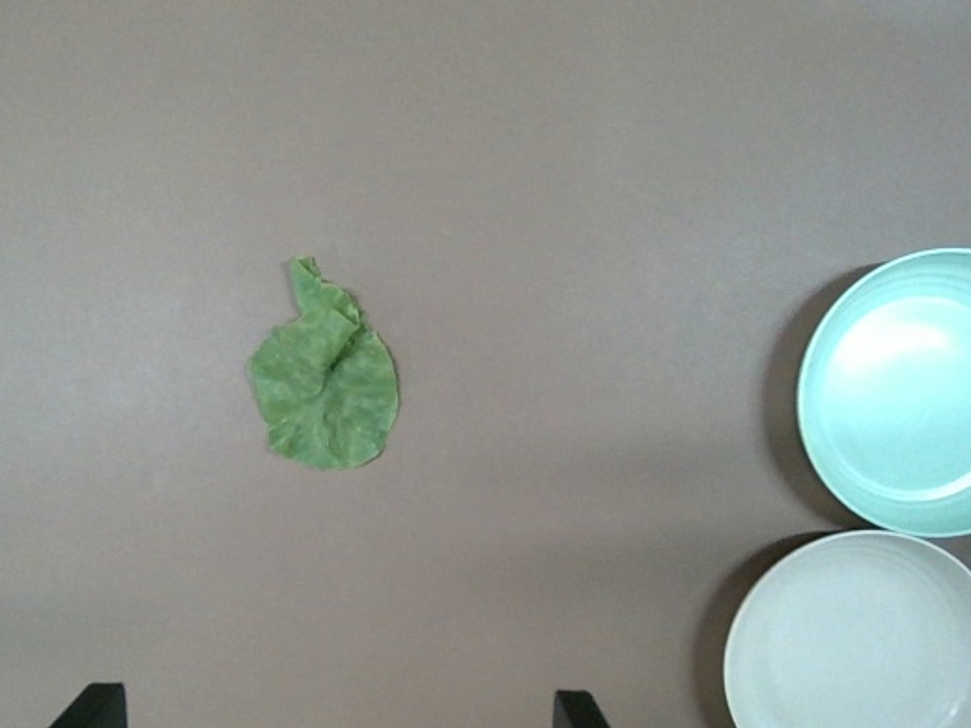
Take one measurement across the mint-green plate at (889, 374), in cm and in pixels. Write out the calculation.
Physical size ~ 18.2 cm
Edge pixels: (887, 264), (887, 527)
Size in the image = 527 - 264 = 263 px
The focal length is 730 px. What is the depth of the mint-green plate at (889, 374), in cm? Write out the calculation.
Depth = focal length * physical size / size in the image = 730 * 18.2 / 263 = 50.5 cm
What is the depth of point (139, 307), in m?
0.52
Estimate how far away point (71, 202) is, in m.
0.51
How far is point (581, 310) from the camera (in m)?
0.52
